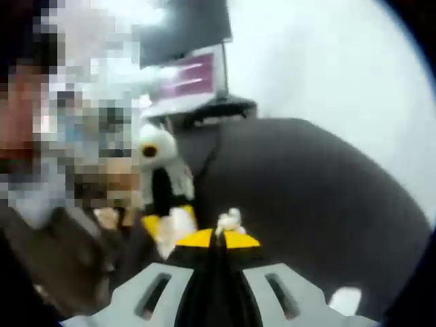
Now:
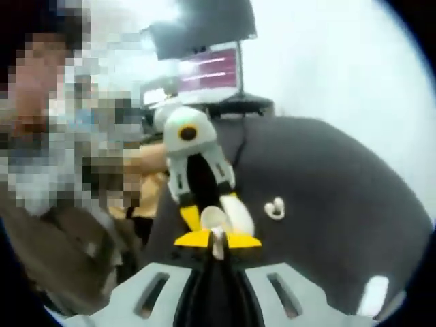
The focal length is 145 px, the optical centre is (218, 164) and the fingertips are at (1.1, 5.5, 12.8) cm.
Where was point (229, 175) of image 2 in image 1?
[187, 187]
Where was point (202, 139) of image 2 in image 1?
[163, 156]
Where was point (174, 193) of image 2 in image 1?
[142, 204]
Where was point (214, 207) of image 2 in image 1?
[170, 218]
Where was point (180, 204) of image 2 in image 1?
[145, 213]
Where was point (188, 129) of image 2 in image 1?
[149, 148]
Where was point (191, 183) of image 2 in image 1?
[156, 195]
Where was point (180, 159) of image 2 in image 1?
[146, 173]
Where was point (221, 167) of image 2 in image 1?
[180, 180]
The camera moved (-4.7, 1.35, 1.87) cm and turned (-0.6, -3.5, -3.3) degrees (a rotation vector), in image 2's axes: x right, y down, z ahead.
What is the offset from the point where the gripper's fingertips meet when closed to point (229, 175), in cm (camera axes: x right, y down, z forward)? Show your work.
Match in image 1: (187, 187)
Lens distortion: small
Without the rotation = (187, 187) rotated by (0.6, 3.5, 3.3) degrees = (195, 184)
Shift in x = 195 - 229 = -34 px
Pixels from centre = 195 - 218 = -23 px
Depth = (focal length * move right - pixels from centre * move ahead) / shift = (145 * (-4.7) - (-23) * 1.87) / (-34) = (-681.5 - (-43.01)) / (-34) = -638.49 / (-34) = 18.8 cm
Right of the camera ~ 1.6 cm
Down from the camera ~ 1.4 cm
From the fingertips = (right, down, depth) - fingertips = (1.6, 1.4, 18.8) - (1.1, 5.5, 12.8) = (0.5, -4.1, 6.0) cm
Between the fingers? no
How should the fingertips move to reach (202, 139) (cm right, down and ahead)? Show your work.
Match in image 1: (163, 156)
Lens distortion: too large to triangulate
Depth by eye ~ 19.3 cm
Right of the camera = (x - centre x) * depth / focal length = (202 - 218) * 19.3 / 145 = -2.1 cm
Down from the camera = (y - centre y) * depth / focal length = (139 - 164) * 19.3 / 145 = -3.3 cm
From the fingertips = (right, down, depth) - fingertips = (-2.1, -3.3, 19.3) - (1.1, 5.5, 12.8) = (-3.2, -8.8, 6.5) cm
Between the fingers? no
